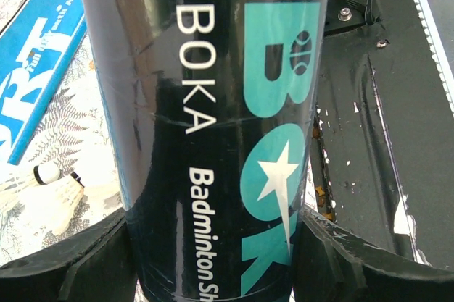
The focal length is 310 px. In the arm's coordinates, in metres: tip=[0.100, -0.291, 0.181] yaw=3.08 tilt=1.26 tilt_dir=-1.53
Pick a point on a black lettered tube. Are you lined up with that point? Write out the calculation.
Black lettered tube: at (207, 56)
Where the gripper would land if lowered straight down: (220, 207)
Offset right in the picture ≈ 0.027 m (measured parallel to the ground, though from here the point appears left of the landing spot)
Offset up in the picture ≈ 0.008 m
Picture right, in the arm's axes = (cos(yaw), sin(yaw)) = (cos(3.08), sin(3.08)) = (-0.998, 0.062)
Picture up, in the arm's axes = (-sin(yaw), cos(yaw)) = (-0.062, -0.998)
Move = offset right × picture right + offset up × picture up = 0.027 × (-0.998, 0.062) + 0.008 × (-0.062, -0.998) = (-0.027, -0.006) m
New position = tip + move = (0.100, -0.291) + (-0.027, -0.006) = (0.073, -0.297) m
Length of the move = √((-0.027)² + (-0.006)²) = 0.028 m
Lined up (within 0.02 m)? 0.028 ≥ 0.02, so no
